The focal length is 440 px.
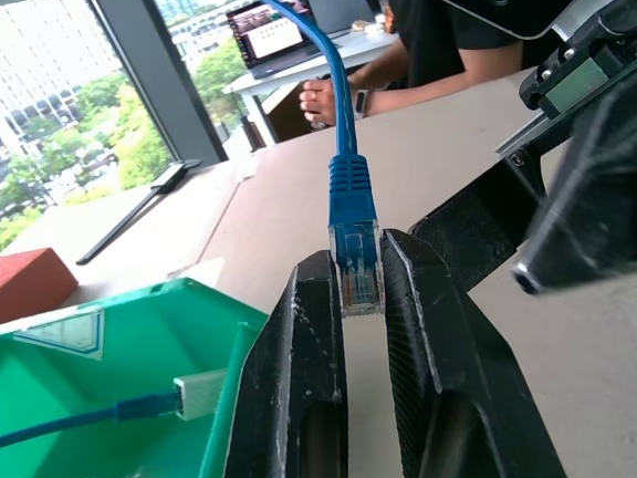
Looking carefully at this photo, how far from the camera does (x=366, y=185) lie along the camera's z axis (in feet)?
0.347

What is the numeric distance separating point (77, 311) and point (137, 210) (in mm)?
391

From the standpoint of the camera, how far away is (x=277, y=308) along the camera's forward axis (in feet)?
0.249

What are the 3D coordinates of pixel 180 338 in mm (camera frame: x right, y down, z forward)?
(-74, 53, 235)

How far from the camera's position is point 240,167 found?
614 millimetres

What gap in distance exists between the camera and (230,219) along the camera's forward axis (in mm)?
477

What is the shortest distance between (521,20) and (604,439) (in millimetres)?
160

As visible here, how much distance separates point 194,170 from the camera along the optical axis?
0.679 m

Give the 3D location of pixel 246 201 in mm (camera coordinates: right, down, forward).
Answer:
(-83, -43, 504)

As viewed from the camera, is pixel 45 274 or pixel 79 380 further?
pixel 45 274

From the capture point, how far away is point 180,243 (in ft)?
1.545

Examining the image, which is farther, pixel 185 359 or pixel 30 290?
pixel 30 290

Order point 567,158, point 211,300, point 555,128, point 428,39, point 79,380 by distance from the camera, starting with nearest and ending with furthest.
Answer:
point 567,158, point 555,128, point 211,300, point 79,380, point 428,39

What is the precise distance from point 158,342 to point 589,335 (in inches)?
8.71

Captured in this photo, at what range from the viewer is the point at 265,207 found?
0.470 meters

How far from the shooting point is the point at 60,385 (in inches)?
10.27

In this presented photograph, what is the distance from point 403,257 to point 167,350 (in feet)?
0.637
